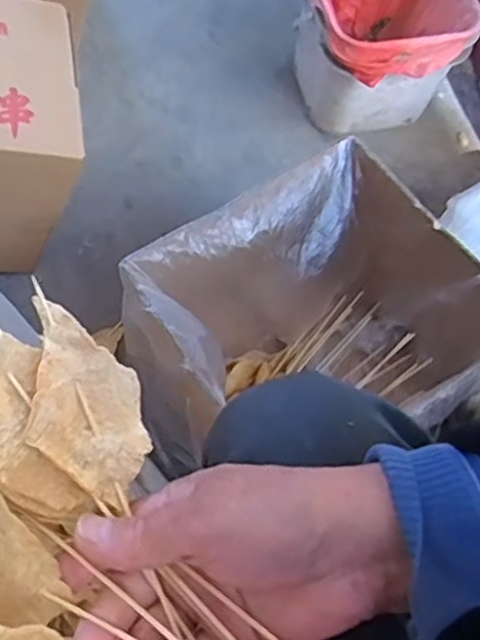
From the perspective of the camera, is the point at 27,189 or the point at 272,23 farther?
the point at 272,23

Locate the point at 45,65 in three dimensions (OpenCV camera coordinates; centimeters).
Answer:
(-21.7, -28.5, 72.0)

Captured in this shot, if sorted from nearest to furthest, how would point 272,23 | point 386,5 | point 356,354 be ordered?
1. point 356,354
2. point 386,5
3. point 272,23

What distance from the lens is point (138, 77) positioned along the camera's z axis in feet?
3.492

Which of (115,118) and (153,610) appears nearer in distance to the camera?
(153,610)

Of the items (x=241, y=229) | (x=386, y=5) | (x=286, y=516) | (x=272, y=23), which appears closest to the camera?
(x=286, y=516)

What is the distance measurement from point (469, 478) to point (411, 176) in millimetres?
762

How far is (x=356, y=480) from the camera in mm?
312

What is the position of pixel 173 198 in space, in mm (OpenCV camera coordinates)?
(-95, -176, 967)

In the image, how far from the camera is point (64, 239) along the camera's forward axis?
910 millimetres

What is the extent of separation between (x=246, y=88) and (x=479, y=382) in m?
0.620

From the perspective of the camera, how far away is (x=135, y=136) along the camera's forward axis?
101.1cm

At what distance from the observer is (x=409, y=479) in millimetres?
306

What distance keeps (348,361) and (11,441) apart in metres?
0.605

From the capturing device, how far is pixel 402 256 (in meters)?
0.768

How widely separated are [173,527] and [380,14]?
94.0cm

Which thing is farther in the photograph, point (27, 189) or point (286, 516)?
point (27, 189)

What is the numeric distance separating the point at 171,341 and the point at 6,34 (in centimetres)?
40.0

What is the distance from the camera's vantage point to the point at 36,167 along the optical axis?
68.7 cm

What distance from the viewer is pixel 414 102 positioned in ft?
3.248

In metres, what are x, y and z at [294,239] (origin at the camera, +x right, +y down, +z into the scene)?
(0.057, -0.087, 0.727)

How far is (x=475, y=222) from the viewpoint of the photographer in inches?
33.77

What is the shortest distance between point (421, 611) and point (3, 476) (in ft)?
0.588
